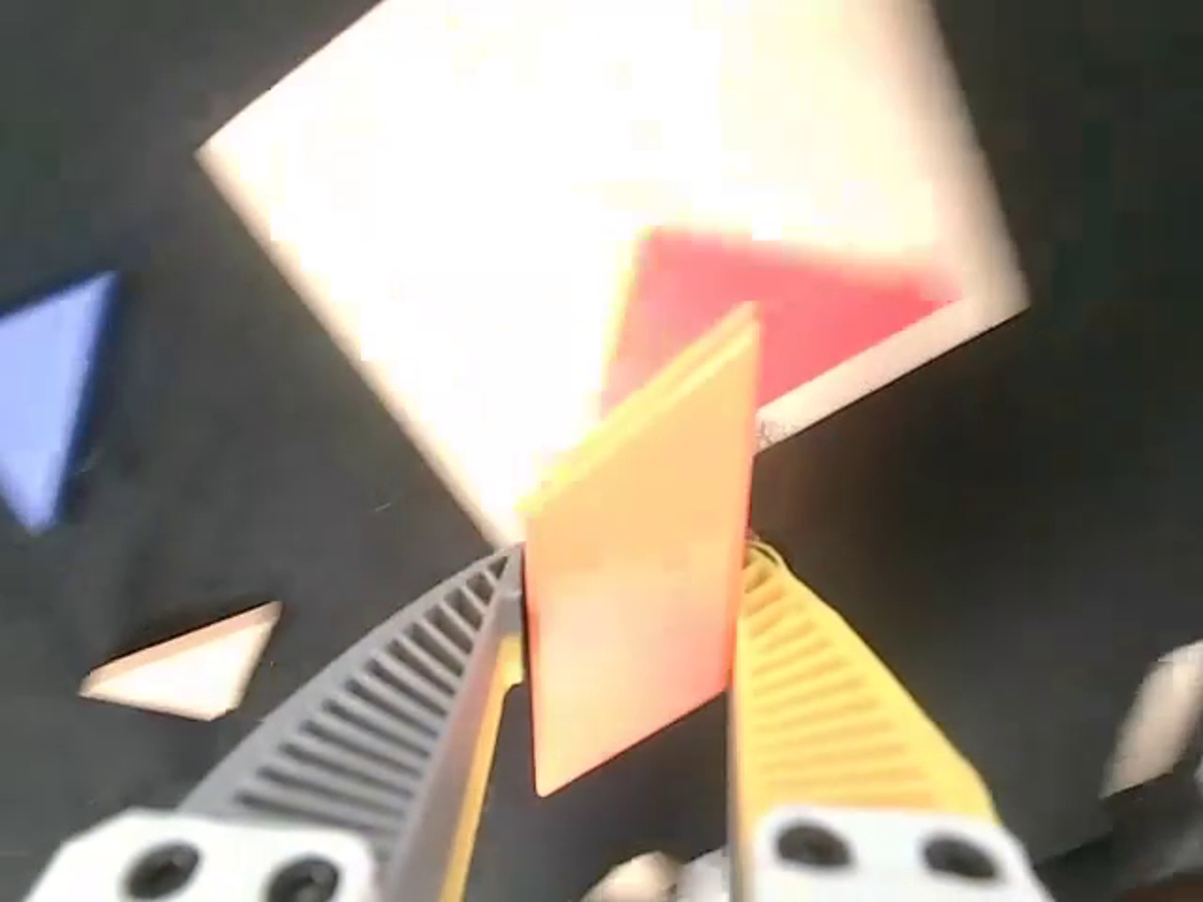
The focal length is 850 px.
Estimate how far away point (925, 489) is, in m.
0.208
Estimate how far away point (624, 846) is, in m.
0.268
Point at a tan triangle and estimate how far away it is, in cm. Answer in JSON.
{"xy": [183, 662], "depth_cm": 23.1}
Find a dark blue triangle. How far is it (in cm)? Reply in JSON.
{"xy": [47, 386], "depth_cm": 18.3}
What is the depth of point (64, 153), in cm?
17.6
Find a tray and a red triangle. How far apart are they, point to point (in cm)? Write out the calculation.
Tray: at (546, 188), depth ≈ 17.1 cm
Red triangle: at (799, 311), depth ≈ 18.2 cm
Offset across the image ≈ 5.8 cm
Depth offset = 18.2 - 17.1 = 1.1 cm
Distance = sqrt(offset across the image^2 + depth offset^2) = sqrt(5.8^2 + 1.1^2) = 5.9 cm
